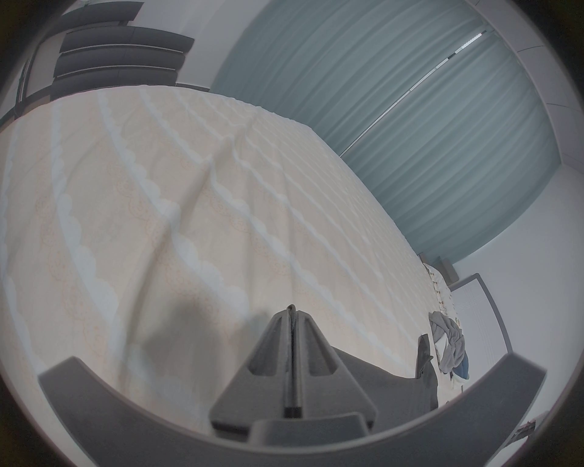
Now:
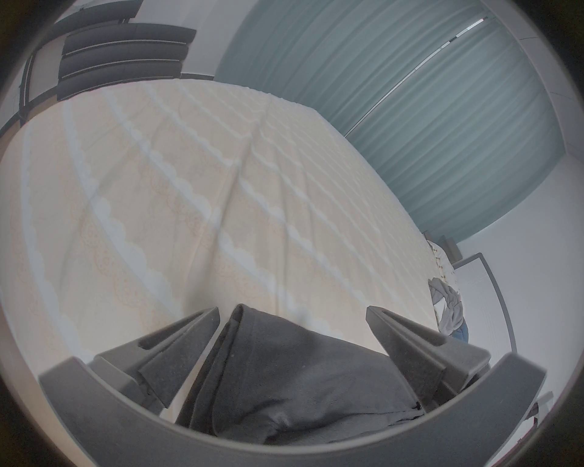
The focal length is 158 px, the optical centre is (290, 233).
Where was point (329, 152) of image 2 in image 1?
[325, 175]
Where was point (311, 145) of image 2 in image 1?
[303, 167]
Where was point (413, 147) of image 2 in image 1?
[411, 166]
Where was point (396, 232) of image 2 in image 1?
[398, 267]
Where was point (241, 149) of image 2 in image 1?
[193, 181]
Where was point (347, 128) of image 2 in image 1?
[343, 147]
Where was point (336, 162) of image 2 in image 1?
[333, 188]
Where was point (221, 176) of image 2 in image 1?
[146, 236]
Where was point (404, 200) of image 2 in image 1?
[400, 221]
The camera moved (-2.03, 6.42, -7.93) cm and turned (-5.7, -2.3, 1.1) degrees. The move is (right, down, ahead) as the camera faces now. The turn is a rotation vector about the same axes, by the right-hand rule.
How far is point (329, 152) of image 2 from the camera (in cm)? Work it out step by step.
Match in image 1: (325, 175)
Lens distortion: too large to triangulate
Depth by eye ≈ 49.9 cm
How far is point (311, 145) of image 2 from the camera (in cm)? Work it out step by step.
Match in image 1: (303, 167)
Lens distortion: too large to triangulate
Depth by eye ≈ 42.6 cm
